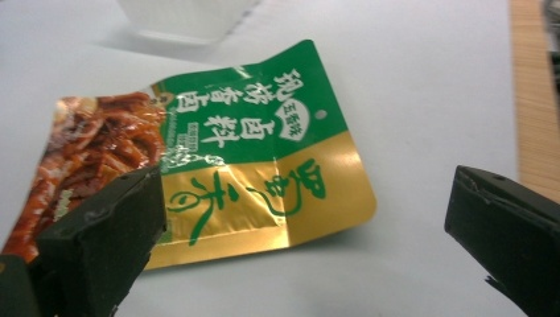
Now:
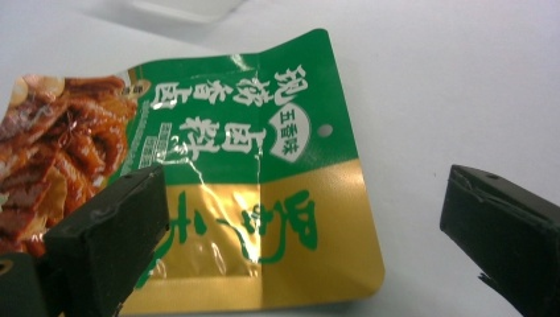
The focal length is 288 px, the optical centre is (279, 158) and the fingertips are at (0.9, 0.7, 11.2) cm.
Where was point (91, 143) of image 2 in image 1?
[132, 144]
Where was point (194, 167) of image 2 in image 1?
[221, 152]
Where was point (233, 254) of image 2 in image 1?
[262, 212]
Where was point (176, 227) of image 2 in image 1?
[214, 198]
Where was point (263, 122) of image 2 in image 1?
[270, 115]
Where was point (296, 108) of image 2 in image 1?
[296, 102]
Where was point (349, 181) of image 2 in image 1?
[344, 147]
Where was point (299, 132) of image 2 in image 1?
[300, 119]
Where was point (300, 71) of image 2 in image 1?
[295, 74]
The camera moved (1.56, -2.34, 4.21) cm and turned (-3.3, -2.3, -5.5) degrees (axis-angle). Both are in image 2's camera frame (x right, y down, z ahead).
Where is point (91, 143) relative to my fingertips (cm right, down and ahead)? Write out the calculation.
Same point in image 1: (132, 144)
Lens distortion: small
With the camera's turn undone = (132, 144) rotated by (3.3, 2.3, 5.5) degrees = (148, 114)
Shift in x = 148 - 91 = 57 px
Pixels from centre = 148 - 279 = -131 px
Depth = (focal length · move right - pixels from centre · move ahead) / shift = (288 · 1.56 - (-131) · 4.21) / 57 = (449.28 - (-551.51)) / 57 = 1000.79 / 57 = 17.6 cm
Right of the camera = (x - centre x) · depth / focal length = (91 - 279) · 17.6 / 288 = -11.5 cm
Down from the camera = (y - centre y) · depth / focal length = (143 - 158) · 17.6 / 288 = -0.9 cm
From the fingertips = (right, down, depth) - fingertips = (-11.5, -0.9, 17.6) - (0.9, 0.7, 11.2) = (-12.4, -1.6, 6.4) cm
Between the fingers? no
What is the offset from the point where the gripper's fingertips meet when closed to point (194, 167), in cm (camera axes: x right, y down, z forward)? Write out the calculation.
Same point in image 1: (221, 152)
Lens distortion: small
With the camera's turn undone = (221, 152) rotated by (3.3, 2.3, 5.5) degrees = (234, 131)
Shift in x = 234 - 194 = 40 px
Pixels from centre = 234 - 279 = -45 px
Depth = (focal length · move right - pixels from centre · move ahead) / shift = (288 · 1.56 - (-45) · 4.21) / 40 = (449.28 - (-189.45)) / 40 = 638.73 / 40 = 16.0 cm
Right of the camera = (x - centre x) · depth / focal length = (194 - 279) · 16.0 / 288 = -4.7 cm
Down from the camera = (y - centre y) · depth / focal length = (167 - 158) · 16.0 / 288 = 0.5 cm
From the fingertips = (right, down, depth) - fingertips = (-4.7, 0.5, 16.0) - (0.9, 0.7, 11.2) = (-5.6, -0.2, 4.8) cm
Between the fingers? no
